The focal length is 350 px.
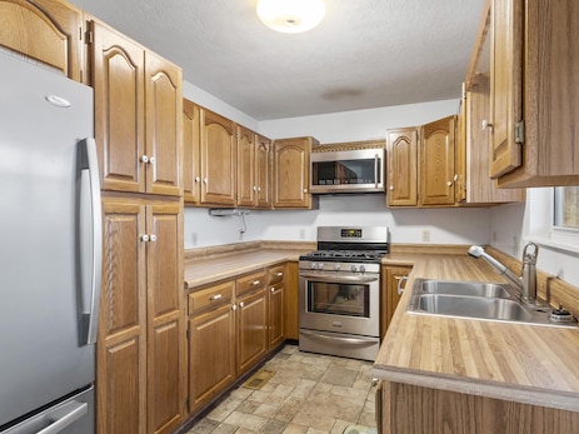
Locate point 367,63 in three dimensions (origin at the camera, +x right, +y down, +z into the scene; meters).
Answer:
(0.58, -1.15, 2.59)

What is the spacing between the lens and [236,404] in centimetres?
232

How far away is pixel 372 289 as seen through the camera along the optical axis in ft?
9.78

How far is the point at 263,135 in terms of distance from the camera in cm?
386

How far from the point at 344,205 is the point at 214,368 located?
223 centimetres

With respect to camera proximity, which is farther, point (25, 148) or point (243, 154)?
point (243, 154)

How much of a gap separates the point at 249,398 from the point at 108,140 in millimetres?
1898

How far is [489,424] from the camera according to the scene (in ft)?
2.72

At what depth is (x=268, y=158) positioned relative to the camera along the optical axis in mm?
3689

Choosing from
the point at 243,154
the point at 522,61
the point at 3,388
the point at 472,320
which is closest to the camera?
the point at 522,61

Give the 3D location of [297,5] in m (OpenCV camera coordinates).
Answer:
(0.04, -1.08, 1.77)

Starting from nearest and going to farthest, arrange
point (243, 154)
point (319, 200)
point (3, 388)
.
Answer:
point (3, 388)
point (243, 154)
point (319, 200)

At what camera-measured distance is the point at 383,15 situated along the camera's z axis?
1.99 metres

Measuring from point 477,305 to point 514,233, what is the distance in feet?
2.91

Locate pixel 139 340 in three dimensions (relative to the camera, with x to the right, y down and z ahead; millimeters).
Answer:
(-715, 591, 1654)

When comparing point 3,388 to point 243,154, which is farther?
point 243,154

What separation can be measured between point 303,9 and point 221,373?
89.1 inches

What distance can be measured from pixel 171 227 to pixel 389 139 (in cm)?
230

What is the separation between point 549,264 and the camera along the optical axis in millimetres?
1601

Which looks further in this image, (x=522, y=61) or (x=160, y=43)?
(x=160, y=43)

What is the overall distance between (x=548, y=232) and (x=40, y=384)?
223 cm

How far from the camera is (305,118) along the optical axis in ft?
13.2

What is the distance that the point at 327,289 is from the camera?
3.15 m
